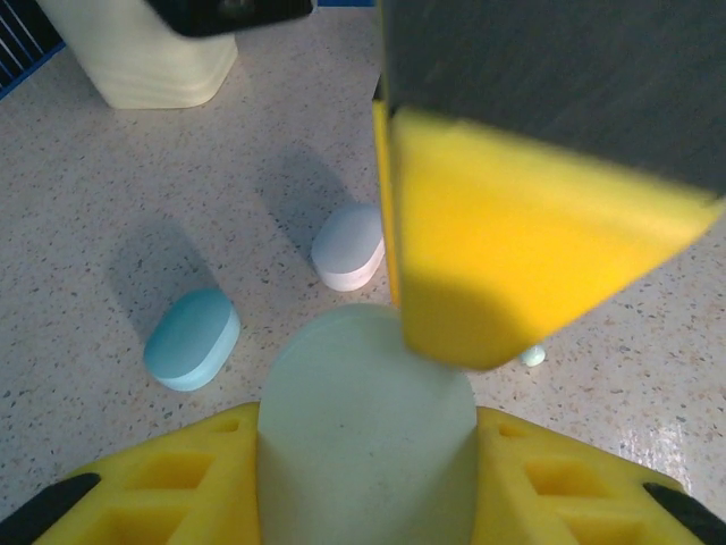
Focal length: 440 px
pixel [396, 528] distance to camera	7 cm
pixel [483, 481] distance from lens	7 cm
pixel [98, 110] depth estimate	44 cm
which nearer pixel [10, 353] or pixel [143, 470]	pixel [143, 470]
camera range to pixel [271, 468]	7 cm
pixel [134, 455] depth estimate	7 cm
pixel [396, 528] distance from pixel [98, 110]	50 cm
